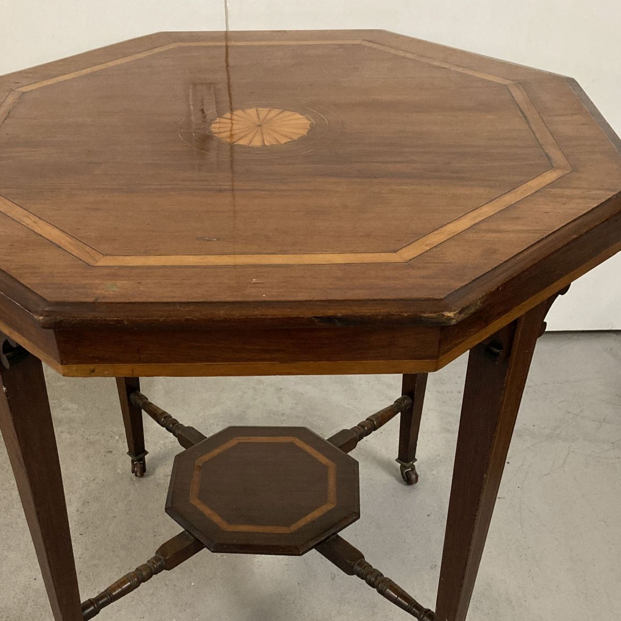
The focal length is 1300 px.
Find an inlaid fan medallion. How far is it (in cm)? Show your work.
Pixel: (260, 126)
Endpoints: (210, 128), (311, 125)
Size in pixels = √((311 − 210)² + (128 − 125)²) = 101 px
True size ≈ 11.6 cm
Distance from the camera = focal length × true size / size in pixels = 1300 × 11.6 / 101 = 149.3 cm
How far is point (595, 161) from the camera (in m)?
1.39
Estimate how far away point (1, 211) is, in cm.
131.6
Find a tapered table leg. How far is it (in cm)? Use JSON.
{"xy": [476, 487], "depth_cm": 143.3}
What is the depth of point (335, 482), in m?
1.81
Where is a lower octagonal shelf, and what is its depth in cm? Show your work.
Pixel: (263, 490)
Endpoints: (169, 491), (358, 488)
Size in pixels = √((358 − 169)² + (491 − 488)²) = 189 px
True size ≈ 26.0 cm
Distance from the camera = focal length × true size / size in pixels = 1300 × 26.0 / 189 = 178.8 cm
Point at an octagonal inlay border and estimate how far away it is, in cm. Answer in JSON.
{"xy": [262, 259], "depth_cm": 123.6}
